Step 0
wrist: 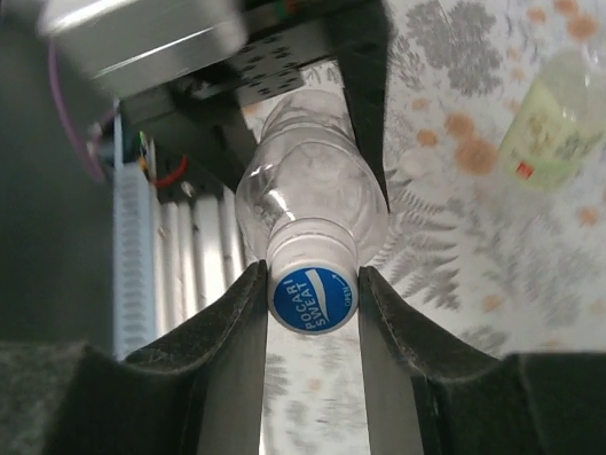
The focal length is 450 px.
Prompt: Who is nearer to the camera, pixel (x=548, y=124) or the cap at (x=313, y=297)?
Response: the cap at (x=313, y=297)

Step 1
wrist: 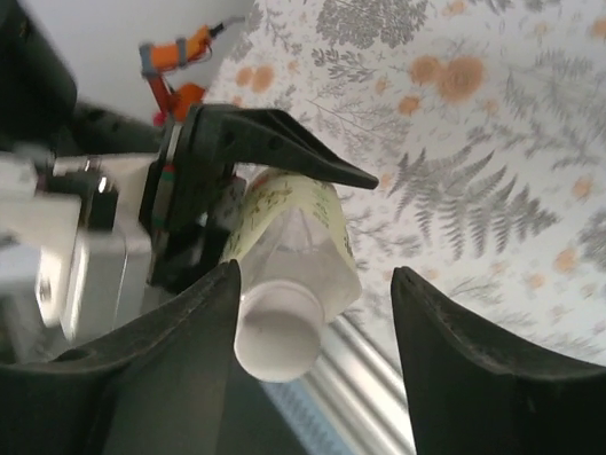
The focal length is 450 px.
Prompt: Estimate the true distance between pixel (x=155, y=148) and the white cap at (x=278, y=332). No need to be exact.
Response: 13 cm

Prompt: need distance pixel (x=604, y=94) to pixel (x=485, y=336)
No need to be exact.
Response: 35 cm

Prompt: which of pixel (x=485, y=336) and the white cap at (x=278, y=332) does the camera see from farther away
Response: the white cap at (x=278, y=332)

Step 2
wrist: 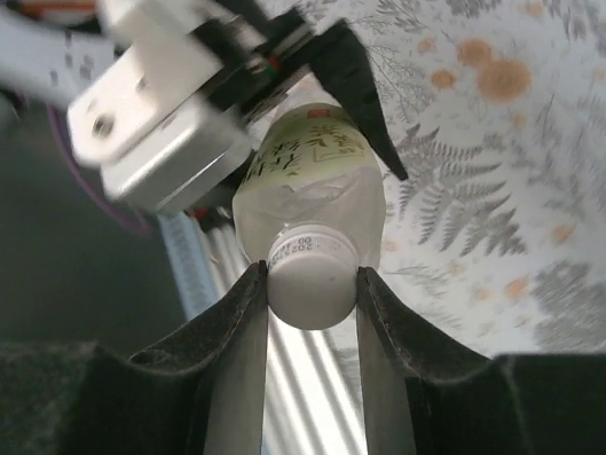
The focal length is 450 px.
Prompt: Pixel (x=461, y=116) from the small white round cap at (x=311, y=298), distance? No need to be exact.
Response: 34 cm

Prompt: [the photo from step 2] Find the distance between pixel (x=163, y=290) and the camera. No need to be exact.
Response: 50 cm

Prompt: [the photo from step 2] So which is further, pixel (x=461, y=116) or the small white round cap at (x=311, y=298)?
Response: pixel (x=461, y=116)

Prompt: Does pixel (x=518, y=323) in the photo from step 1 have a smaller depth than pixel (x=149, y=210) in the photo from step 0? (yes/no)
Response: yes

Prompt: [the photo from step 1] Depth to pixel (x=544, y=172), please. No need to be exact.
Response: 36 cm

